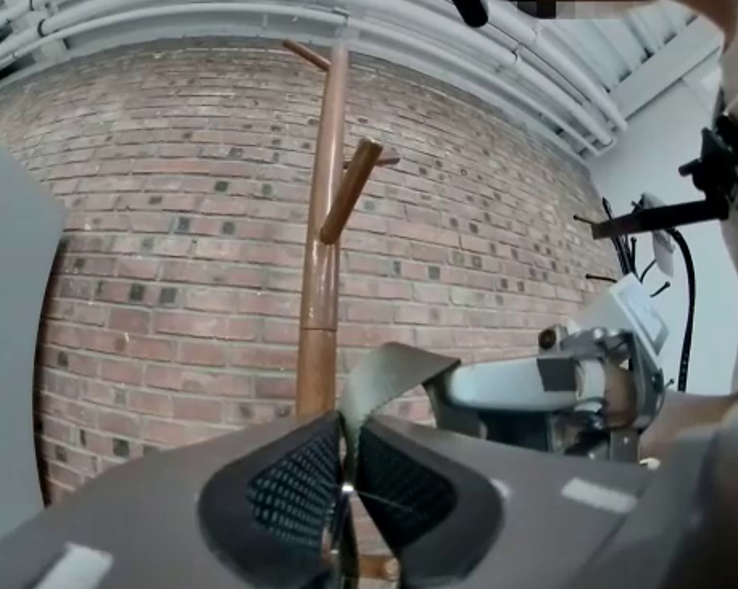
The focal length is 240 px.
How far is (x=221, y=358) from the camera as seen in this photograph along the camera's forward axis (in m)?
0.434

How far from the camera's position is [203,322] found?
0.437 metres

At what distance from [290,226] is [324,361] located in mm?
456

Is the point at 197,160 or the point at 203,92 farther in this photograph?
the point at 203,92

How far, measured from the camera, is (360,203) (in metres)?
0.628

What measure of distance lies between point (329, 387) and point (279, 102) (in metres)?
0.877

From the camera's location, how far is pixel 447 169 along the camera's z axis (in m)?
0.787

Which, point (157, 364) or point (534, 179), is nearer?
point (157, 364)

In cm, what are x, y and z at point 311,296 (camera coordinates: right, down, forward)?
(-4.6, 0.2, 19.0)

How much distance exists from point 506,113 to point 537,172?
47.3cm

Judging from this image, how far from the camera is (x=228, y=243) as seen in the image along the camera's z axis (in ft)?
1.610

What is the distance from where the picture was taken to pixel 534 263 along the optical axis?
2.724ft

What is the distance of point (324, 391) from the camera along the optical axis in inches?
6.87

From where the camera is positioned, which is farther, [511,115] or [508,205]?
[511,115]

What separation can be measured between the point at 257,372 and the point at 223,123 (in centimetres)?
70.9

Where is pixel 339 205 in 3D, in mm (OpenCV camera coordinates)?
(-22, -70, 181)

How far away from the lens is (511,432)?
0.138 metres

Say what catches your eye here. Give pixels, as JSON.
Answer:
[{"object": "strap", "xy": [387, 369]}]
